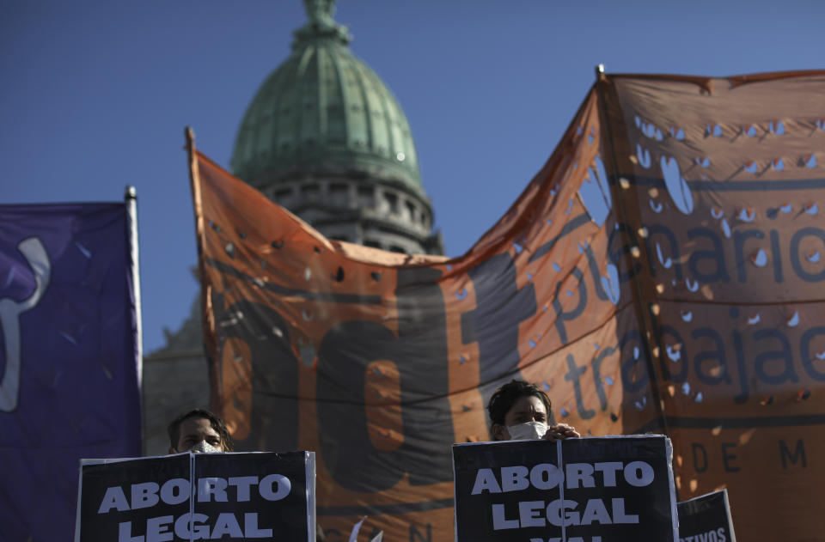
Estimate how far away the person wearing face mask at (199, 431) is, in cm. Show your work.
Opposite edges: (167, 431), (228, 431)
Actual size ≈ 31.2 cm
Size in pixels = 228 − 167 = 61 px
Focal length ≈ 1230 px
Depth = focal length × actual size ÷ size in pixels = 1230 × 31.2 ÷ 61 = 629.1 cm
